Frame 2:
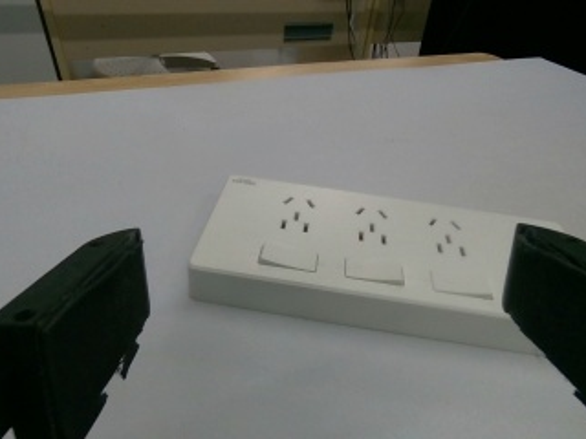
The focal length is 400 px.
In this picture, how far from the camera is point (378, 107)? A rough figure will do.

43 centimeters.

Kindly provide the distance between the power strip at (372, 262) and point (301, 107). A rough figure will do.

The distance is about 25 centimeters.

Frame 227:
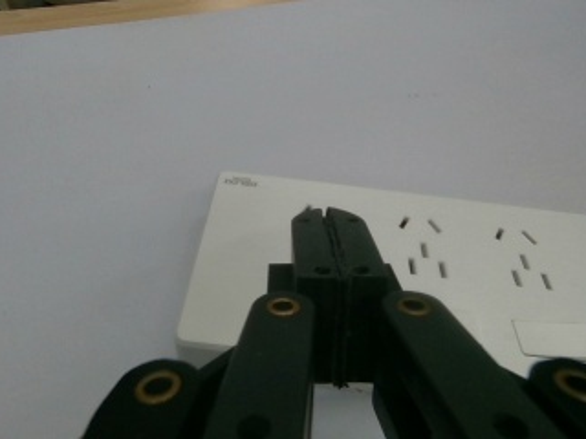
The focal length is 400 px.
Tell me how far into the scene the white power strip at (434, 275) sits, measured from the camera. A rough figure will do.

The depth is 16 centimeters.

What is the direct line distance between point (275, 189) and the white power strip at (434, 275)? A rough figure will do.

I'd say 8 centimeters.

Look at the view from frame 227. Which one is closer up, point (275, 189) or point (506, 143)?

Point (275, 189), I think.

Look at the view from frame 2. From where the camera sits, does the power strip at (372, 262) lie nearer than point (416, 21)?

Yes.

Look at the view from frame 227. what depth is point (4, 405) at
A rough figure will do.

I'd estimate 13 centimeters.

